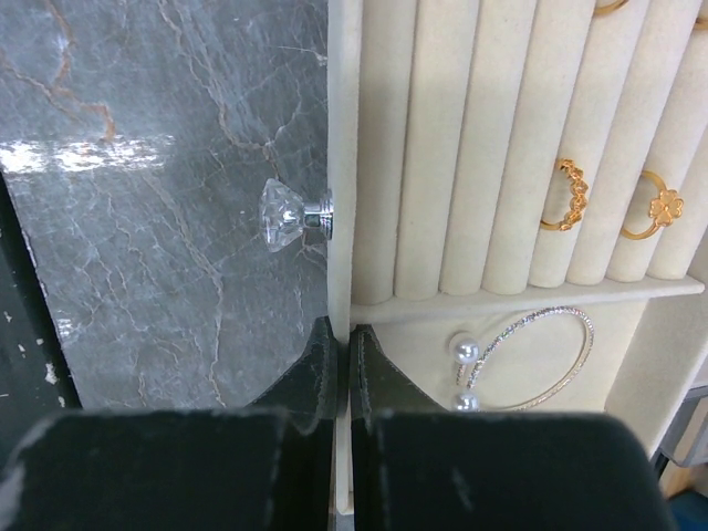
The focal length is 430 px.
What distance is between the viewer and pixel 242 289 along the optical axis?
21.2cm

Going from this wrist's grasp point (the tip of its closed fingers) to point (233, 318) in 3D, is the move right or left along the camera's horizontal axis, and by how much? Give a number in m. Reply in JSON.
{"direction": "left", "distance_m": 0.058}

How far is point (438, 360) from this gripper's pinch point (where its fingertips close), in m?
0.05

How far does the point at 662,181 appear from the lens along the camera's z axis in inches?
5.68

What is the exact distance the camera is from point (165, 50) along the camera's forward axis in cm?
15.9

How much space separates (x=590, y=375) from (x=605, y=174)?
9.2cm

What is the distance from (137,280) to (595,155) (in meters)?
0.19

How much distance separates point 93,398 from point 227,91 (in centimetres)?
16.5

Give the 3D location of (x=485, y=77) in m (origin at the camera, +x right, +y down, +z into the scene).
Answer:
(0.038, -0.054, 0.123)

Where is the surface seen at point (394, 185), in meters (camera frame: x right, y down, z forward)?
(0.013, -0.026, 0.137)

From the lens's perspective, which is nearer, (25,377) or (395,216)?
(395,216)

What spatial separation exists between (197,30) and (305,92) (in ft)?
0.15

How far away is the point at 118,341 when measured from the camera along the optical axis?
207mm

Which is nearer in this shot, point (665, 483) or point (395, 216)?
point (395, 216)

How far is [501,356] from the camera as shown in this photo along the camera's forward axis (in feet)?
0.57

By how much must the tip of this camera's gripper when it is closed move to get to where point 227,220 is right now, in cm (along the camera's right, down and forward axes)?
(-5.4, -4.1, 4.6)

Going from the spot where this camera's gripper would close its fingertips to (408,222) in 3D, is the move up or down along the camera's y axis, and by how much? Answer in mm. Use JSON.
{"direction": "up", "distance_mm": 35}

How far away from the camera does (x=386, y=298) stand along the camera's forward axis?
0.16 meters

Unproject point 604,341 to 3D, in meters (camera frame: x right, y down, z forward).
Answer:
(0.104, 0.031, 0.177)

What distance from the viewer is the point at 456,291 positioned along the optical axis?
0.16 metres

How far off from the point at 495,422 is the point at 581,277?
0.15 metres

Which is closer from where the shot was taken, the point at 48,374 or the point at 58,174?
the point at 58,174

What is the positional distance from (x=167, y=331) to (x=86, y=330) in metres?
0.04

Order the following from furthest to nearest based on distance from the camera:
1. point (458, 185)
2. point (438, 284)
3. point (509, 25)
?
point (438, 284), point (458, 185), point (509, 25)

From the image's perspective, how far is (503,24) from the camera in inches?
4.63

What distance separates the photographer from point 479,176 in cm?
13.9

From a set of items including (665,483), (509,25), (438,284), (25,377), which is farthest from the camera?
(665,483)
